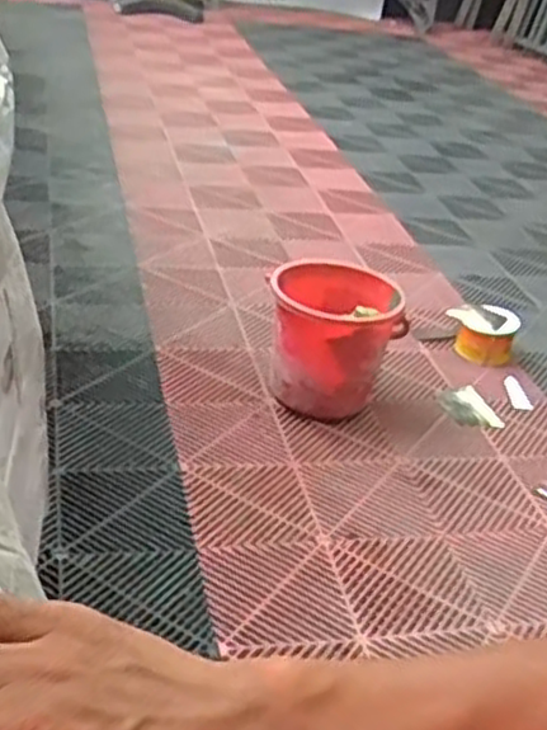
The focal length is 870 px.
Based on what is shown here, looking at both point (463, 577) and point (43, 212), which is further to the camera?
point (43, 212)

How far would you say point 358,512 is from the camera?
1404 mm

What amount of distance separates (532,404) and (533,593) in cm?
57.8

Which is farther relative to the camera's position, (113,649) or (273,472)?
(273,472)

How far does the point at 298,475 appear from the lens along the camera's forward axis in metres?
1.478

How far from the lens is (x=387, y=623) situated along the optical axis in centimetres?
120.4

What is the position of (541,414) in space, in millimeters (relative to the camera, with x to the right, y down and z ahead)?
(546, 102, 1776)

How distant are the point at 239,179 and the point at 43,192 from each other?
0.643 metres

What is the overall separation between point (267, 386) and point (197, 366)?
14.6cm

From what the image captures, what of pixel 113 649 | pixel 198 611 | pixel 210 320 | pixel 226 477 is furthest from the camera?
pixel 210 320

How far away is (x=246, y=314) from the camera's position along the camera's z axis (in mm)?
2000

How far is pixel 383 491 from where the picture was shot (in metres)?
1.462

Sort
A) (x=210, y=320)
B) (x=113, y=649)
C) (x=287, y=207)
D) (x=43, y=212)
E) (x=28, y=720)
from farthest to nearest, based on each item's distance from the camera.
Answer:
(x=287, y=207), (x=43, y=212), (x=210, y=320), (x=113, y=649), (x=28, y=720)

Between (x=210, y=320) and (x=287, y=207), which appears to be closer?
(x=210, y=320)

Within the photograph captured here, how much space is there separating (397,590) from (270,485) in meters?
0.296

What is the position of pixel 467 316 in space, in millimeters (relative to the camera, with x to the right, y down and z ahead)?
(438, -107, 1978)

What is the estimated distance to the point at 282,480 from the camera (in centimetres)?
147.1

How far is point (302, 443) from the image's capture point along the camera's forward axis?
1566 millimetres

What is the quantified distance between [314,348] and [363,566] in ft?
1.418

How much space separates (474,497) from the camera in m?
1.506

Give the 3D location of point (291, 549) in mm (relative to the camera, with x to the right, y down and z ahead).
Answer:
(27, 282, 1321)

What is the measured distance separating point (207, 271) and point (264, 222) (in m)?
0.363

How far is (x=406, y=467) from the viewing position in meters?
1.537
